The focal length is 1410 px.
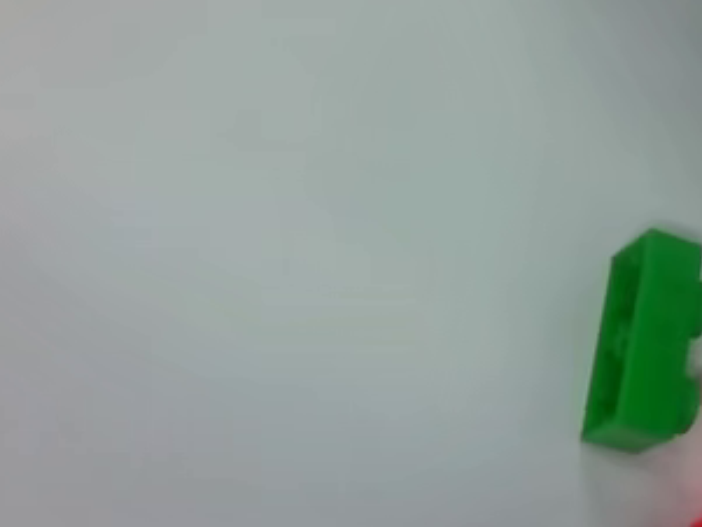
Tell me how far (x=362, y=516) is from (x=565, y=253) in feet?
0.174

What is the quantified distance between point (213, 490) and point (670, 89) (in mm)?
101

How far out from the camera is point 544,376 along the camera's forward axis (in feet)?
0.710

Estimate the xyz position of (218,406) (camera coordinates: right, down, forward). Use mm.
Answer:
(-19, 21, 207)

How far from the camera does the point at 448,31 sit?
0.231 meters

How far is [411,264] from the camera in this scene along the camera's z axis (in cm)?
21.8

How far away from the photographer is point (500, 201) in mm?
224

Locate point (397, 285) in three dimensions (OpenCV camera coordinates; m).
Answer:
(0.007, 0.003, 0.217)

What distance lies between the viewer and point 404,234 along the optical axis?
22.0cm

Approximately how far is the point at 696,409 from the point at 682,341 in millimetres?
10

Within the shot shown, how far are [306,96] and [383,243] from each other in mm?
27

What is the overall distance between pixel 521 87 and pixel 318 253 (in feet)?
0.148

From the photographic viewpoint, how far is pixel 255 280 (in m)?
0.214

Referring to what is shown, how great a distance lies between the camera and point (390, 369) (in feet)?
0.698

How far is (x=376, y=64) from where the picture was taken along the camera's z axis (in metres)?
0.227

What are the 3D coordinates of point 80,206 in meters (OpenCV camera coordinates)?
(-0.040, -0.009, 0.213)

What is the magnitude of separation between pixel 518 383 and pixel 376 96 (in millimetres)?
51

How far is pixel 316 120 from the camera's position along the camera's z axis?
22.3cm
